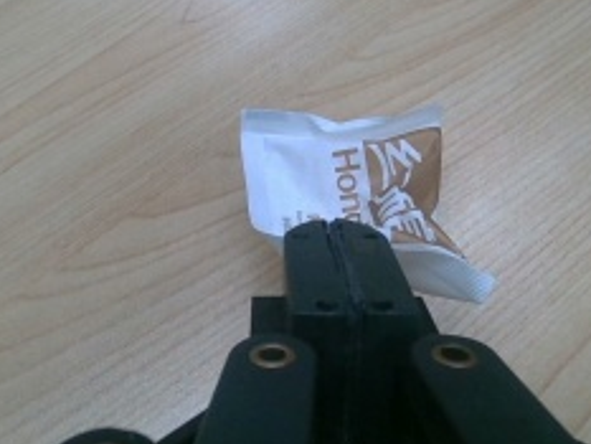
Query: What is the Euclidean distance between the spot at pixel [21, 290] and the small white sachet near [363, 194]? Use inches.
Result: 3.6 in
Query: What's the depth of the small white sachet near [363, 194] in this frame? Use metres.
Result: 0.125 m
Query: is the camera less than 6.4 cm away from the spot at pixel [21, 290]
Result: No
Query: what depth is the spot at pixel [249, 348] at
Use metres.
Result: 0.074 m
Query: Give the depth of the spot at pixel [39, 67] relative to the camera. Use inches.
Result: 6.8 in
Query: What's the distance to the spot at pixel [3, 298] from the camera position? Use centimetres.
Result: 13.7 cm
